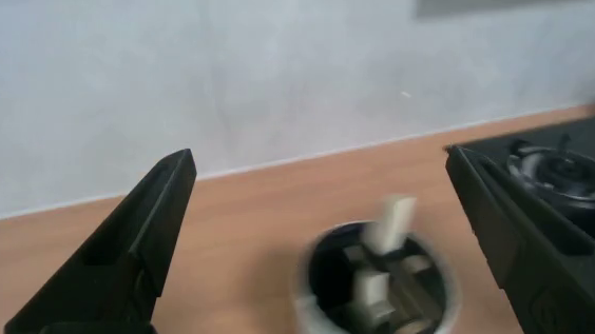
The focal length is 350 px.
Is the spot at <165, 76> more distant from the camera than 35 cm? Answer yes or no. yes
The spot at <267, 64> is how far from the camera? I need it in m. Roughly 0.703 m.
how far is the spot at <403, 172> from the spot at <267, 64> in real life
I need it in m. Best guess: 0.395 m.
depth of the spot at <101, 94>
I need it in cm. Roughly 64.3 cm.
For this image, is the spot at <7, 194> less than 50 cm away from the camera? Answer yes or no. no
